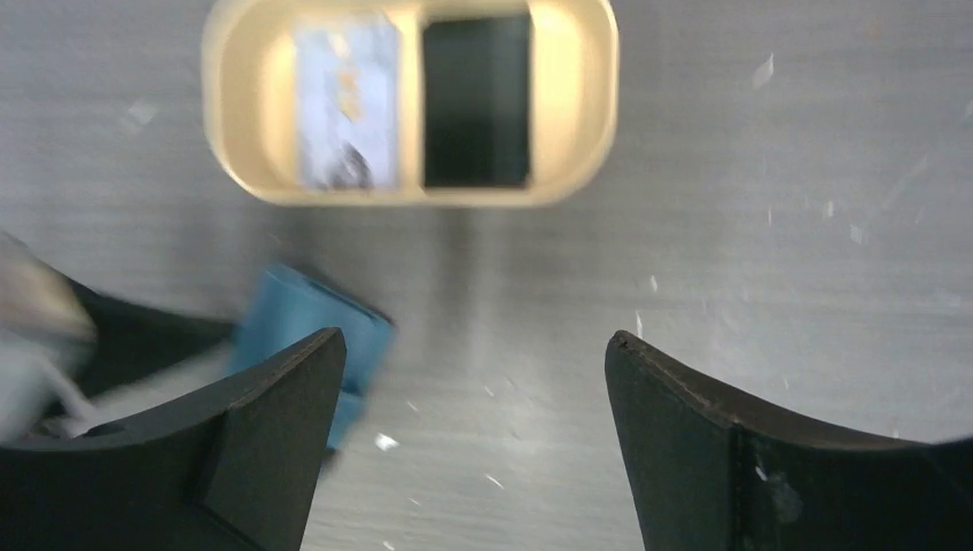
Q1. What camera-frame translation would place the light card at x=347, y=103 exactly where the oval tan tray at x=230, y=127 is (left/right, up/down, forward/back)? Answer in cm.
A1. left 5; down 2; back 2

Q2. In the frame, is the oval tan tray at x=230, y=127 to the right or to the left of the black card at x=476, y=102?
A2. left

